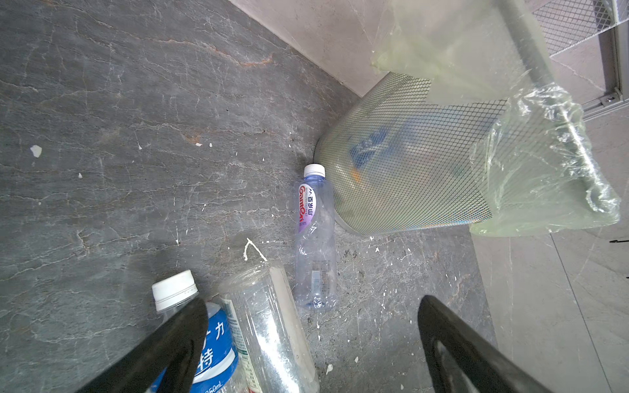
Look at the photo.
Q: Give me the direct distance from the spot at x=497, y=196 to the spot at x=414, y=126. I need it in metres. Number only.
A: 0.100
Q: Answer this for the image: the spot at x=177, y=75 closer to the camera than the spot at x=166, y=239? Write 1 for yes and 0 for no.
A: 0
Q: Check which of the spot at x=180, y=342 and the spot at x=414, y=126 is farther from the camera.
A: spot at x=414, y=126
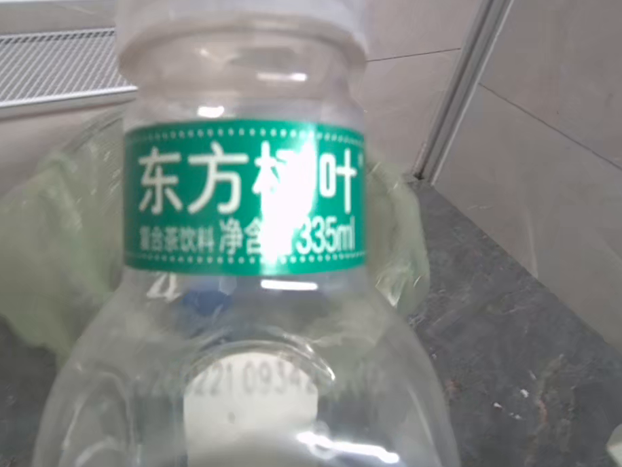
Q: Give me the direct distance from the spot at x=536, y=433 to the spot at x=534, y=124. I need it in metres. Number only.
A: 0.439
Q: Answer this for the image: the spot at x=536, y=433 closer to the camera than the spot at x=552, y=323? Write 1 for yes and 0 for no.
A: 1
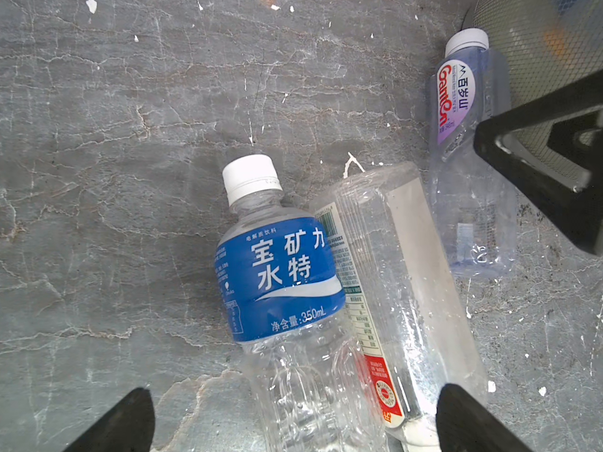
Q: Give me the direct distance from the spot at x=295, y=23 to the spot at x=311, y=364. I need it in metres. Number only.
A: 0.240
